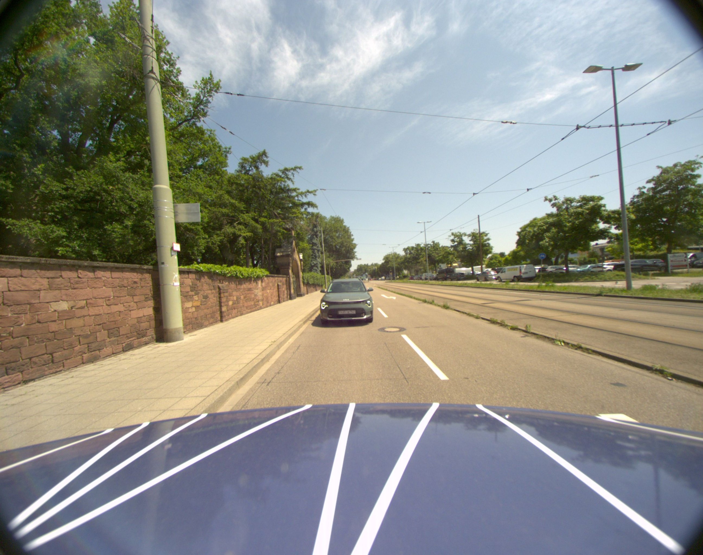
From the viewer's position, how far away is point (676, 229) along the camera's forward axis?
2142 cm

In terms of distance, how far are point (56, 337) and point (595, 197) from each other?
3546cm

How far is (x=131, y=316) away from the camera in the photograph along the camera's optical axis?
222 inches

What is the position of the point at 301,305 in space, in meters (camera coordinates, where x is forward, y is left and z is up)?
(15.49, 3.25, -1.60)

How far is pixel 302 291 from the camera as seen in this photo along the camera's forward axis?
940 inches

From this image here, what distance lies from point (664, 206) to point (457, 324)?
2986cm

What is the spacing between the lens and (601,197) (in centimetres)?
2381

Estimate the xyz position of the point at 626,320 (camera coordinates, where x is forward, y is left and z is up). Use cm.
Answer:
(708, -786, -117)

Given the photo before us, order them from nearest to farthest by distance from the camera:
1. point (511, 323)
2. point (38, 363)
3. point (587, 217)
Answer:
point (38, 363)
point (511, 323)
point (587, 217)

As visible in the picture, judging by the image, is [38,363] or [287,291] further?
[287,291]

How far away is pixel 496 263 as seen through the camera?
79750 mm

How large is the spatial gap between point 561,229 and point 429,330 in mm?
28988

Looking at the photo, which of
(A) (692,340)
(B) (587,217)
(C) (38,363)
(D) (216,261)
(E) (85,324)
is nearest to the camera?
(C) (38,363)

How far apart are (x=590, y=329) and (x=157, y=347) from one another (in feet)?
36.6

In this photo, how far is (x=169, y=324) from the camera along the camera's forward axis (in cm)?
615

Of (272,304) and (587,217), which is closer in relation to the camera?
(272,304)

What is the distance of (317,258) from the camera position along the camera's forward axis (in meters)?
47.3

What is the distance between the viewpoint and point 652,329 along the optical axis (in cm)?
594

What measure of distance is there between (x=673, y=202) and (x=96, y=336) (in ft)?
120

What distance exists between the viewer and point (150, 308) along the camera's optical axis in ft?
20.2

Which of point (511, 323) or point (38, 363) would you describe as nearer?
point (38, 363)

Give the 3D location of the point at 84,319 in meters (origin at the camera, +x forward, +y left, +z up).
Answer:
(4.66, 5.06, -0.73)

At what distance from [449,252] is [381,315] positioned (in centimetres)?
4032
